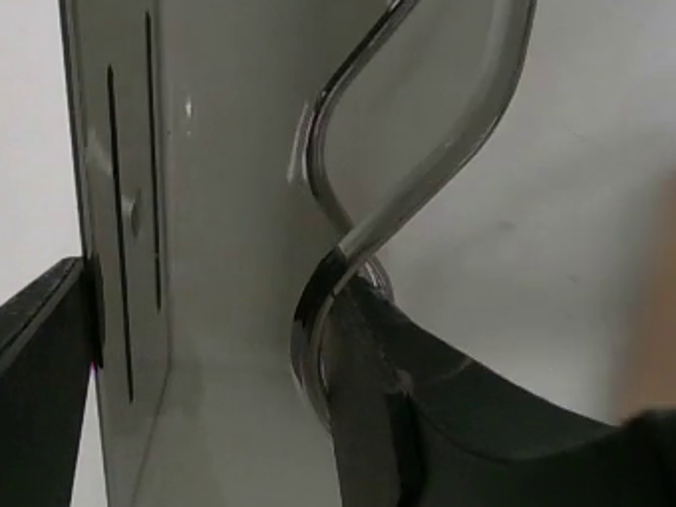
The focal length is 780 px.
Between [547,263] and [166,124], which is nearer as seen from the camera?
[166,124]

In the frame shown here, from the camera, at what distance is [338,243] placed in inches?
5.12

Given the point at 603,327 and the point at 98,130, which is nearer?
the point at 98,130

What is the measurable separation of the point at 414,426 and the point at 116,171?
67mm

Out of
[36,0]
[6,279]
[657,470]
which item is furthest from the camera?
[6,279]

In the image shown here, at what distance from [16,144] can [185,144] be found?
0.259m

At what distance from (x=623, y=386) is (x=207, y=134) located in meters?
0.132

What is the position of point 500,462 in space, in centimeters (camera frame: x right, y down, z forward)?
(1.0, 1.3, 5.2)

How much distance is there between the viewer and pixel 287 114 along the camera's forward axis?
117 millimetres

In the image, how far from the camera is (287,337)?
0.140 metres

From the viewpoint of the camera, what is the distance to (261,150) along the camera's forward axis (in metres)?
0.120

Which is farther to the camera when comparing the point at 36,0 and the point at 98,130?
the point at 36,0

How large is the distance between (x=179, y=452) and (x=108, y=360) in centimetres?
2.5

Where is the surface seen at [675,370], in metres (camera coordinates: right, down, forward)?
(0.077, 0.026, 0.193)

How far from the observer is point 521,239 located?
0.205 metres

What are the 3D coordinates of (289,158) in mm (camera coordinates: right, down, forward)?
(-8, -15, 121)

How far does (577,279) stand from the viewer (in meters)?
0.199

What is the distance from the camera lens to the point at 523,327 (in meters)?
0.213

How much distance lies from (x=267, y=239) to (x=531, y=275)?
0.321ft

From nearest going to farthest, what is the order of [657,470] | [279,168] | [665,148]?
1. [657,470]
2. [279,168]
3. [665,148]

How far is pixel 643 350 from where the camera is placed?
0.641ft

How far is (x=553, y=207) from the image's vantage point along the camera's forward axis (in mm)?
197

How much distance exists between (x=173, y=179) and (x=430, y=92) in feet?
0.138
